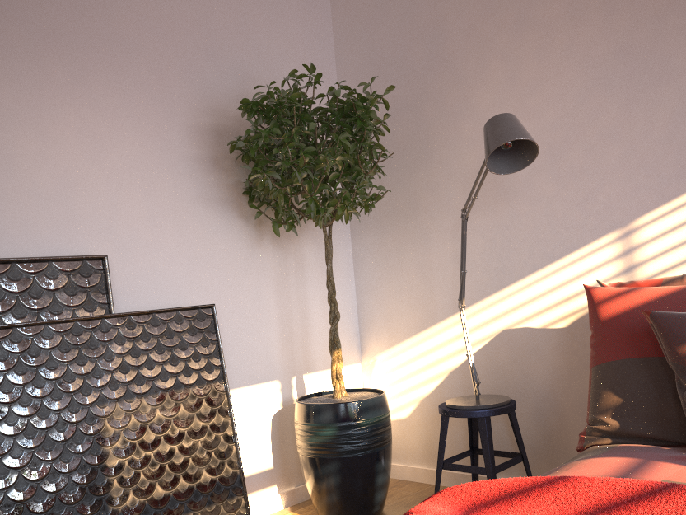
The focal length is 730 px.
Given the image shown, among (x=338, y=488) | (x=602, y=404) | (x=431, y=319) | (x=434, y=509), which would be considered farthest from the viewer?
(x=431, y=319)

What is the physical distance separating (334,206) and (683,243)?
1.45 metres

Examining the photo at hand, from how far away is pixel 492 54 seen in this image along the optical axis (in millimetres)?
3349

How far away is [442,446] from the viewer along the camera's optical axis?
10.2ft

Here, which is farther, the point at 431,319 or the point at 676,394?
the point at 431,319

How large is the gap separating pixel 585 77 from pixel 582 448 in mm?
1595

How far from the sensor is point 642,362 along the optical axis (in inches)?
86.7

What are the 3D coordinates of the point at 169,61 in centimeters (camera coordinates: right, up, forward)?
(-75, 85, 323)

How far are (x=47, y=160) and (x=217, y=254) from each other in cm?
84

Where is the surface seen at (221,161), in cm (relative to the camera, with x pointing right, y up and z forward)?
(-56, 44, 339)

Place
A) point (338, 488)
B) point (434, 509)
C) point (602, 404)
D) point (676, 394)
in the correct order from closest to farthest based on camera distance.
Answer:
point (434, 509) → point (676, 394) → point (602, 404) → point (338, 488)

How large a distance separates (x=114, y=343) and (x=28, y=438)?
460mm

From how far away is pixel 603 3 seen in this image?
2.99m

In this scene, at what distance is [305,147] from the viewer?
2.95 meters

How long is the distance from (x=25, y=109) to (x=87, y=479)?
1.37 meters

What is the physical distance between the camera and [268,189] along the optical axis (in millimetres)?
3168

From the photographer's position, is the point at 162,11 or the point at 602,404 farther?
the point at 162,11

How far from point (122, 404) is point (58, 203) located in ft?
2.63

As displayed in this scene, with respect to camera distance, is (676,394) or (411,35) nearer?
(676,394)

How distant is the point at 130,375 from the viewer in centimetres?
274

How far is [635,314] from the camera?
2323 millimetres

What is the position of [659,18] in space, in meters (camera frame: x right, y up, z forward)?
(1.22, 0.92, 2.84)

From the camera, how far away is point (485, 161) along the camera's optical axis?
103 inches
